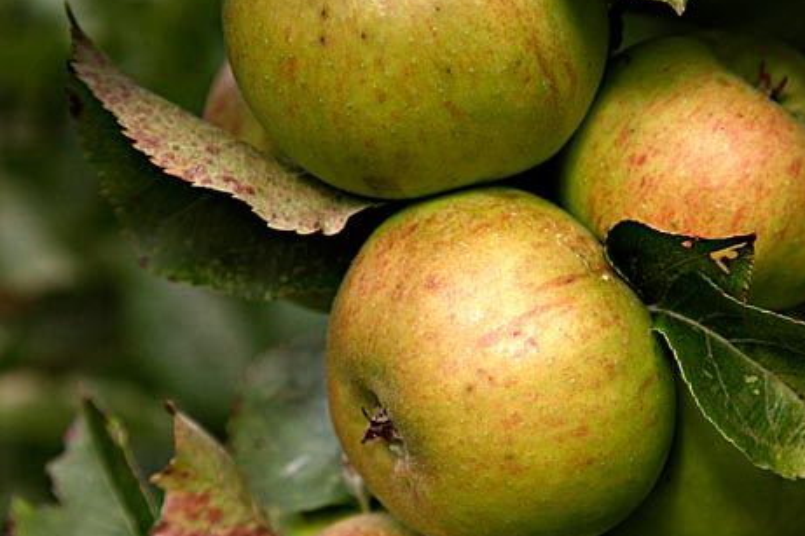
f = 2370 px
Find the depth of the apple cluster. No need to be exact. Don't use digits.
Answer:
four hundred thirty-four millimetres
Work out how far the ripe apple near (409,20) is from the camera's viewpoint. No need to be exact. Don't use digits.
Answer:
four hundred thirty-five millimetres
